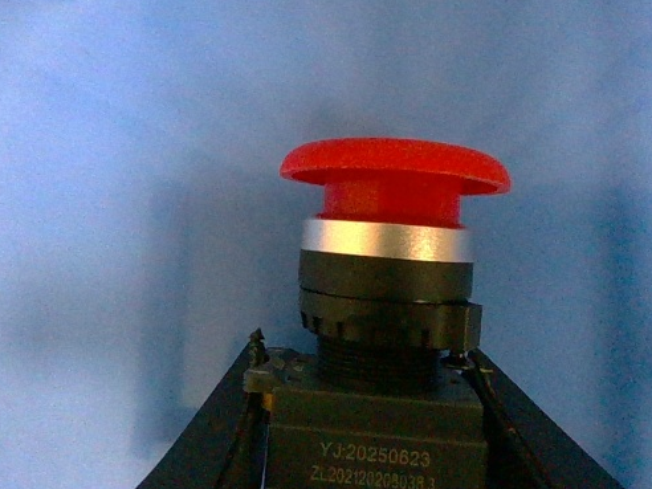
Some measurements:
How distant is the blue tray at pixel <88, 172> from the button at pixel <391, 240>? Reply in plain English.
Measured in 3D, the distance from the button at pixel <391, 240> to the blue tray at pixel <88, 172> is 7.8 centimeters.
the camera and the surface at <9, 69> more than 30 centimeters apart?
No
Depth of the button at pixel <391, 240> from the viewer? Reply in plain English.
The distance between the lens and the button at pixel <391, 240> is 7.9 centimeters.
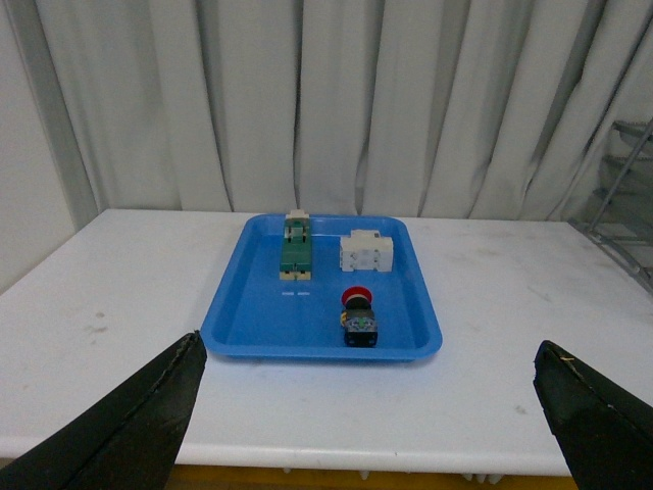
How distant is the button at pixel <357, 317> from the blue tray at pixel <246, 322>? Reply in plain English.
Measured in 3D, the distance from the blue tray at pixel <246, 322> to the button at pixel <357, 317> is 14.4 centimeters.
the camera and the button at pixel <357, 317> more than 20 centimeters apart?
Yes
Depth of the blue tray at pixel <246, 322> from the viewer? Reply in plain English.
The distance between the lens and the blue tray at pixel <246, 322> is 50.6 centimeters.
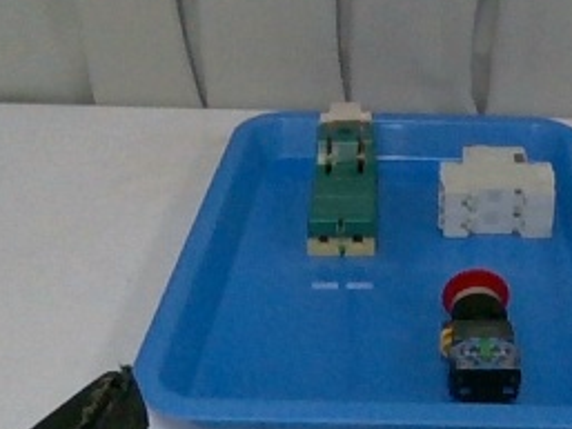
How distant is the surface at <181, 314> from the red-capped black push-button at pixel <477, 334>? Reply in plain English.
Measured in 3D, the distance from the red-capped black push-button at pixel <477, 334> to the surface at <181, 314> is 15.9 centimeters.
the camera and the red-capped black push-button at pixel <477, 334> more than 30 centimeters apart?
Yes
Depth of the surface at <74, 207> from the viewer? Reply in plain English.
The distance between the lens and the surface at <74, 207> is 66.6 centimeters.
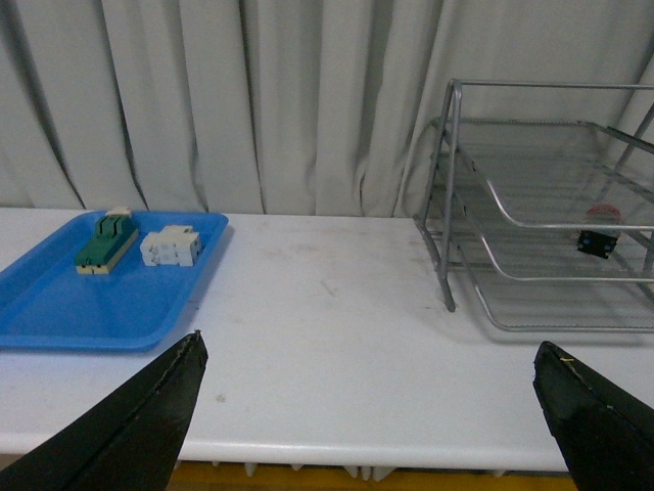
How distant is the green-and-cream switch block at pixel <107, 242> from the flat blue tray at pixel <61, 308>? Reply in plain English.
Measured in 3D, the distance from the flat blue tray at pixel <61, 308> to the green-and-cream switch block at pixel <107, 242> is 12.5 centimeters.
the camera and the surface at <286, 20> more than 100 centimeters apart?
No
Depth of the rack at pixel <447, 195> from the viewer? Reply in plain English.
The distance between the lens and the rack at pixel <447, 195> is 54.1 centimeters.
